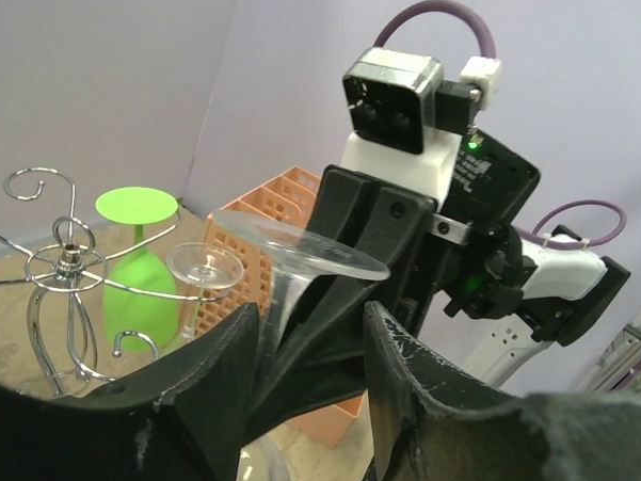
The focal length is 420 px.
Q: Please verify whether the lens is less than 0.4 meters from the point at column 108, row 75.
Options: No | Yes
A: No
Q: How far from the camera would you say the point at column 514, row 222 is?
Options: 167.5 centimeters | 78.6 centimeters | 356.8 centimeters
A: 78.6 centimeters
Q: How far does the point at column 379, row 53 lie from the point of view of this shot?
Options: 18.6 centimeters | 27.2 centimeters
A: 18.6 centimeters
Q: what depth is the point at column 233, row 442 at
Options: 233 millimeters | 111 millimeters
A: 111 millimeters
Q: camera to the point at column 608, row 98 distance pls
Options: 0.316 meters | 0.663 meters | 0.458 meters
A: 0.663 meters
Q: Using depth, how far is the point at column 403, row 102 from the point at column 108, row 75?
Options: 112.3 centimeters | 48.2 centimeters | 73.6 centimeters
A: 73.6 centimeters
